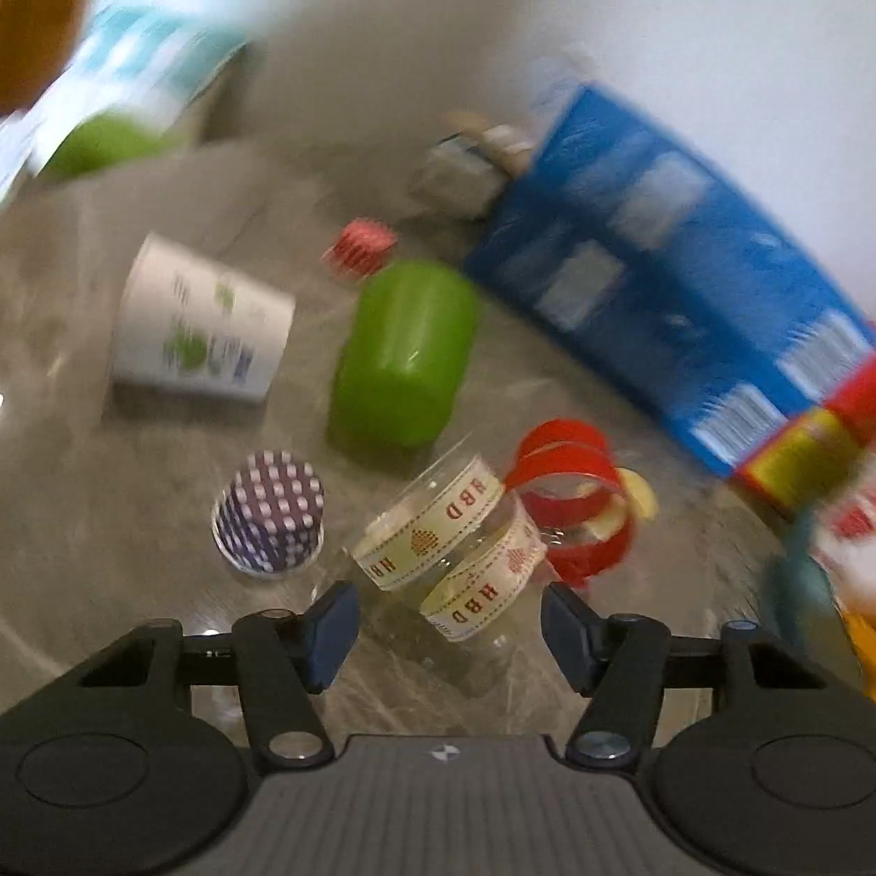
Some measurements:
Q: quick check: the red banded cup at (571,484) or the purple dotted cupcake liner at (268,520) closer to cam?
A: purple dotted cupcake liner
Q: How much does the green cup at (403,355) measure along its longest side (millimeters)? Leave out the unit.
A: 113
Q: check: width of the green cup at (403,355) < 93 millimeters? Return a boolean.
A: true
Q: Give me the depth of the green cup at (403,355). In millimeters, please. Leave out the unit.
A: 246
